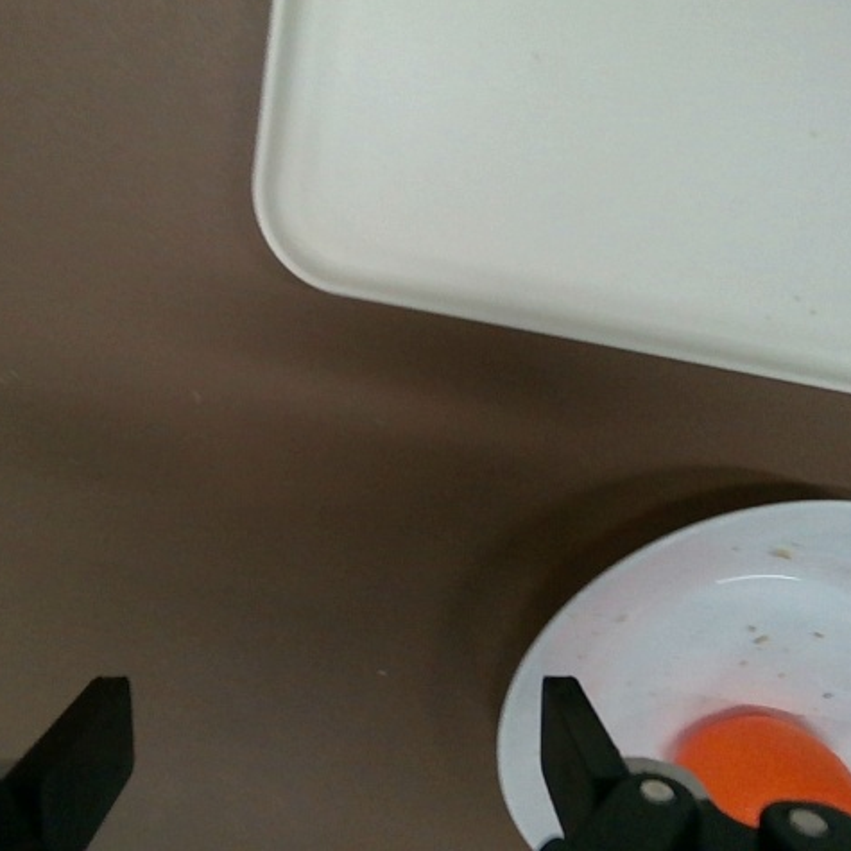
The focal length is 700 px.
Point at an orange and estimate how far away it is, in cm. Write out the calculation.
Position in the image: (753, 756)
Opposite edges: (679, 764), (849, 771)
Size in the image = sqrt((849 - 679)^2 + (771 - 764)^2) = 170 px
Actual size: about 7.1 cm
Depth = focal length * actual size / size in the image = 700 * 7.1 / 170 = 29.2 cm
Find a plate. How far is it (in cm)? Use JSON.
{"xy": [799, 608], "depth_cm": 29.0}
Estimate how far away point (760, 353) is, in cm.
25.9
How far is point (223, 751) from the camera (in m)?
0.339
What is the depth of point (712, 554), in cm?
27.3
